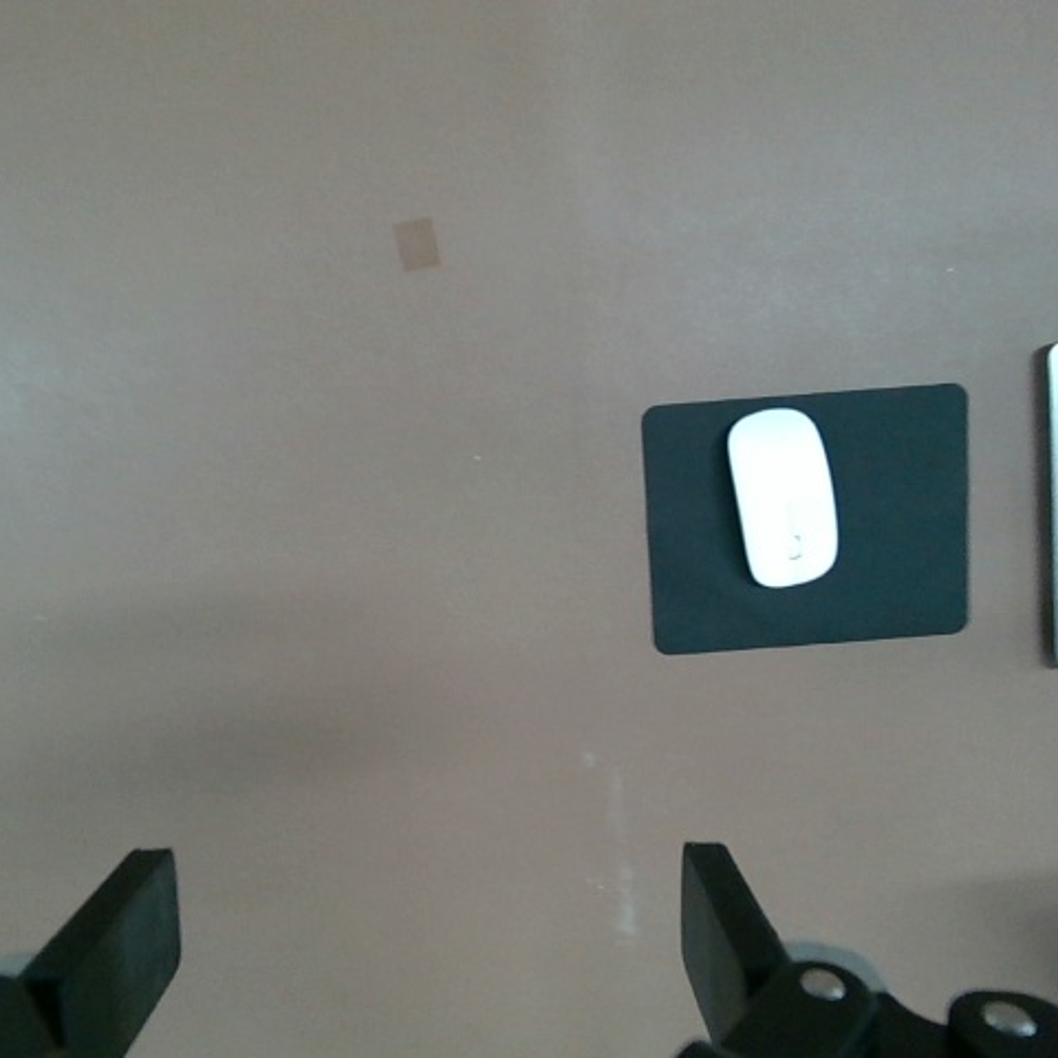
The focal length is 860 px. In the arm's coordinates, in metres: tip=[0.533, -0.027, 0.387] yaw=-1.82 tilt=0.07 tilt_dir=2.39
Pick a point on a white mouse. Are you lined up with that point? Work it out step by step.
White mouse: at (783, 499)
Where the gripper would land: (491, 547)
Offset right in the picture ≈ 0.182 m
Offset up in the picture ≈ 0.030 m
Picture right, in the arm's axes = (cos(yaw), sin(yaw)) = (cos(-1.82), sin(-1.82)) = (-0.247, -0.969)
Picture up, in the arm's axes = (-sin(yaw), cos(yaw)) = (0.969, -0.247)
Move = offset right * picture right + offset up * picture up = 0.182 * (-0.247, -0.969) + 0.030 * (0.969, -0.247) = (-0.016, -0.184) m
New position = tip + move = (0.533, -0.027) + (-0.016, -0.184) = (0.517, -0.211) m
Distance to move = sqrt((-0.016)^2 + (-0.184)^2) = 0.185 m
Lined up (within 0.02 m)? 0.185 >= 0.02, so no
